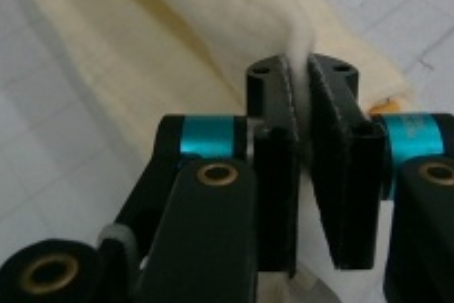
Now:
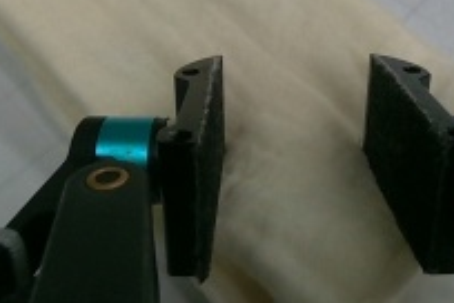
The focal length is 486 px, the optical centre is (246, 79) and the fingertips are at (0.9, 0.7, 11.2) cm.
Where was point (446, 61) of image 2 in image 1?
[391, 65]
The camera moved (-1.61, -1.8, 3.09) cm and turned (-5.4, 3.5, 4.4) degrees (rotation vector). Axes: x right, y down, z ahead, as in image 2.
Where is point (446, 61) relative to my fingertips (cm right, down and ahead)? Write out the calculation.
Same point in image 1: (391, 65)
Lens distortion: small
With the camera's turn undone = (391, 65) rotated by (5.4, -3.5, -4.4) degrees = (357, 10)
Shift in x = 357 - 446 = -89 px
Pixels from centre = 357 - 246 = 111 px
Depth = (focal length * move right - pixels from centre * move ahead) / shift = (486 * (-1.61) - 111 * 3.09) / (-89) = (-782.46 - 342.99) / (-89) = -1125.45 / (-89) = 12.6 cm
Right of the camera = (x - centre x) * depth / focal length = (446 - 246) * 12.6 / 486 = 5.2 cm
Down from the camera = (y - centre y) * depth / focal length = (61 - 79) * 12.6 / 486 = -0.5 cm
Offset = (right, down, depth) - fingertips = (5.2, -0.5, 12.6) - (0.9, 0.7, 11.2) = (4.3, -1.2, 1.4) cm
Between the fingers? no
